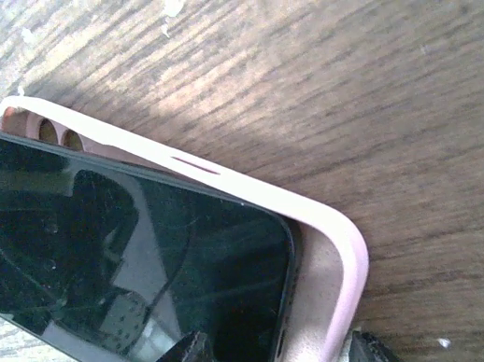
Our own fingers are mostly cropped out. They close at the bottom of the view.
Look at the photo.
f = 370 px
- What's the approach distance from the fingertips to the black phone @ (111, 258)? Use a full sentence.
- The gripper's remaining advance to be level with the black phone @ (111, 258) is 0.9 inches.
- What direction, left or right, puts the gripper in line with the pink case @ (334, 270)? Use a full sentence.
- To line up with the pink case @ (334, 270), the gripper must shift right.
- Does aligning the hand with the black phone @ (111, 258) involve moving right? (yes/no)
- no
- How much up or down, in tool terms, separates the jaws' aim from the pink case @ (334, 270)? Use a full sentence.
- Measured in the wrist cam image, the pink case @ (334, 270)'s vertical distance from the end effector's aim line is 0.9 inches up.
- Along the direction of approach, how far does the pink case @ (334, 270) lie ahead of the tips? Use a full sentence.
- The axial distance from the jaws to the pink case @ (334, 270) is 0.3 inches.
